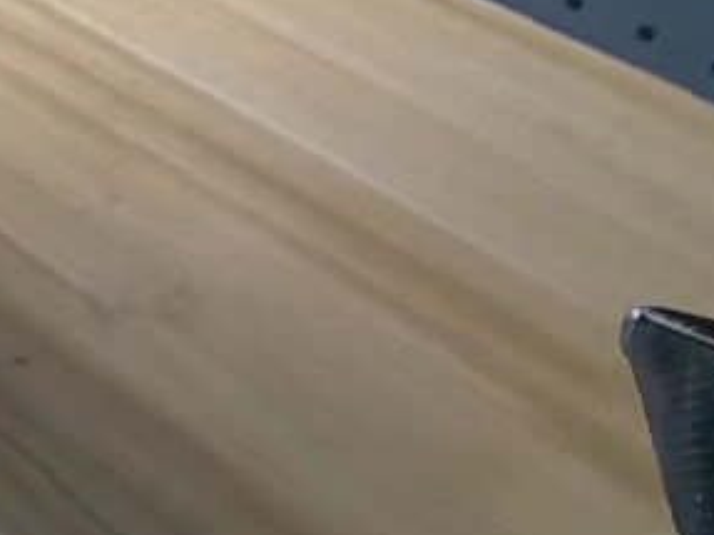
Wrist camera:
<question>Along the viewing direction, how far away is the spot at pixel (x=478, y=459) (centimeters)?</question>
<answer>About 21.1cm</answer>
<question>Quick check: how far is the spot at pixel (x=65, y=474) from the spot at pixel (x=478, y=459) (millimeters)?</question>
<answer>About 87mm</answer>
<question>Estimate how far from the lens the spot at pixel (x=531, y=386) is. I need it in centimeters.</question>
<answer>About 22.4cm</answer>
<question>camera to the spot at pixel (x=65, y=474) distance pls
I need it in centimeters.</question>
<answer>About 19.8cm</answer>
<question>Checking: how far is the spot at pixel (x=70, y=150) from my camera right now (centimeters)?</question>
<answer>About 25.9cm</answer>
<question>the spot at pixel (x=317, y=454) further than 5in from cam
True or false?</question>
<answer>True</answer>
